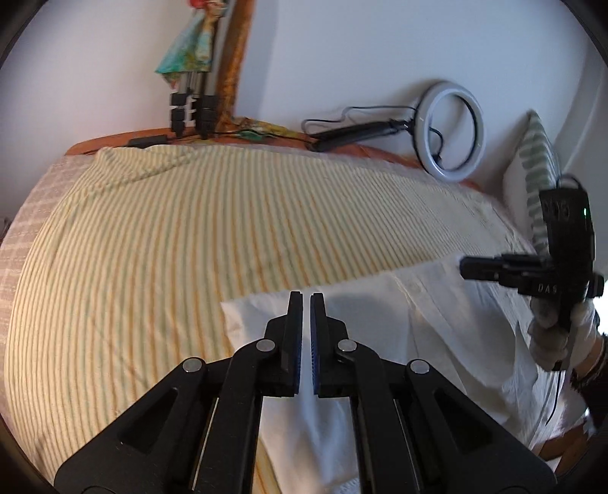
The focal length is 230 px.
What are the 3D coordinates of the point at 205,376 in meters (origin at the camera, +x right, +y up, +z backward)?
(-0.033, -0.046, -0.064)

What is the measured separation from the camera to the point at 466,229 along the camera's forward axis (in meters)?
0.348

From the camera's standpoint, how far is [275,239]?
0.723ft

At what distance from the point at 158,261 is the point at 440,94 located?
0.560m

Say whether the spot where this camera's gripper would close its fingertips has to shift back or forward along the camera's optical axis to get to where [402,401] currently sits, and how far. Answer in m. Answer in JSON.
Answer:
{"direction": "back", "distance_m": 0.069}

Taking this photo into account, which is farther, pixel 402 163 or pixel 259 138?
pixel 402 163

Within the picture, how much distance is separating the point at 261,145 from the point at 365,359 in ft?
1.116

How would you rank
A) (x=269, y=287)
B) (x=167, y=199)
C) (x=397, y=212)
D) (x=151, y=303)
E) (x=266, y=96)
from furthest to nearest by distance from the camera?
(x=266, y=96) > (x=397, y=212) > (x=167, y=199) > (x=269, y=287) > (x=151, y=303)

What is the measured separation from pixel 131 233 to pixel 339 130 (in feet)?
1.180

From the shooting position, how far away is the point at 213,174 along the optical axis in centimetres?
26.1

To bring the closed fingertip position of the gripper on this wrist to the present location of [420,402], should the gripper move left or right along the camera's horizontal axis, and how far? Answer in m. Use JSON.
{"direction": "right", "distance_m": 0.035}

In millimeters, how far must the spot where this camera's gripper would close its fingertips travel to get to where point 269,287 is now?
60

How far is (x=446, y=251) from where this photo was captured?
284 millimetres

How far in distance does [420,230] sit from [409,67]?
0.340 m

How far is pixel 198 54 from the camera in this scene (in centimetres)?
21.2

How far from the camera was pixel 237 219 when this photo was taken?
0.223 meters

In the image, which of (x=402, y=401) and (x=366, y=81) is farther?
(x=366, y=81)

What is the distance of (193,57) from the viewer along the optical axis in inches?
8.51

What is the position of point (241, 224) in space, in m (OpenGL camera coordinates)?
(-0.060, 0.015, -0.219)

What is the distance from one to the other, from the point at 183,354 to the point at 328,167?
1.000 feet

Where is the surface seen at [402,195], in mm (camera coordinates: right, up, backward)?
(157, 71, -349)

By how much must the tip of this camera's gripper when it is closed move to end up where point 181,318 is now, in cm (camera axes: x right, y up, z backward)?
(-8.8, -2.2, -1.4)

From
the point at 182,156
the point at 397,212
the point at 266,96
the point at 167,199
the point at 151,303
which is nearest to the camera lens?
the point at 151,303

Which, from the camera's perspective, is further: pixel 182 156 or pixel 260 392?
pixel 182 156

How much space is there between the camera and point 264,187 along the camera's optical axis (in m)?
0.267

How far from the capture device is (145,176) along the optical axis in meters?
0.226

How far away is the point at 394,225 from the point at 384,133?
219 mm
